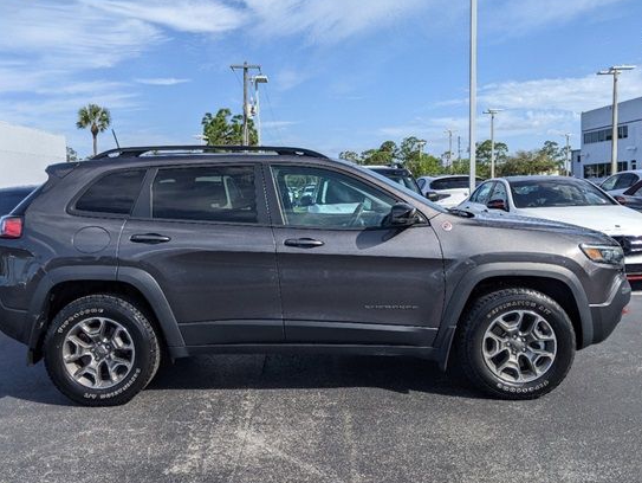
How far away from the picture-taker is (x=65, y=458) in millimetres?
3625

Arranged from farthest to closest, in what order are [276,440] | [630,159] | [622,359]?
[630,159]
[622,359]
[276,440]

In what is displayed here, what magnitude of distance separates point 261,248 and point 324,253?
43cm

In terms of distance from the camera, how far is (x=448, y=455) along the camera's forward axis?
12.0ft

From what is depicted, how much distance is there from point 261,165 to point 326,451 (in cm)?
203

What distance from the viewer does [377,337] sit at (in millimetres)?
4320

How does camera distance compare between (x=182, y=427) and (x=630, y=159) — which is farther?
(x=630, y=159)

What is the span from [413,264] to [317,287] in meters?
0.67

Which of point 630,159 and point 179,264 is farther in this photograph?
point 630,159

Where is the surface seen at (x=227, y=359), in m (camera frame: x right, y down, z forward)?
(-0.83, 1.04, 5.49)

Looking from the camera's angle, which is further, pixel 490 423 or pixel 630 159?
pixel 630 159

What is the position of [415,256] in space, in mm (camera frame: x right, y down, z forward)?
(643, 100, 4256)

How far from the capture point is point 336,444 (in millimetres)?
3768

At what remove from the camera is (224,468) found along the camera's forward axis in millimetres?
3502

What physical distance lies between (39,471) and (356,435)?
1862 millimetres

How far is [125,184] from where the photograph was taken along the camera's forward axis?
4474 millimetres

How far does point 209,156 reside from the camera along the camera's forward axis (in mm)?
4550

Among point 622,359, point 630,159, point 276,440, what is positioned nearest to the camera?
point 276,440

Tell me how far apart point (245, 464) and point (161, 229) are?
1720mm

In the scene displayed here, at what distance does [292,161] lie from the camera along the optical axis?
452cm

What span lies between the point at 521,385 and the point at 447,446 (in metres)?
0.94

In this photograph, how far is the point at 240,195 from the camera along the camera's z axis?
14.5 feet

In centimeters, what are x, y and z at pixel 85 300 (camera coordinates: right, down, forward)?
(-167, 42, 436)
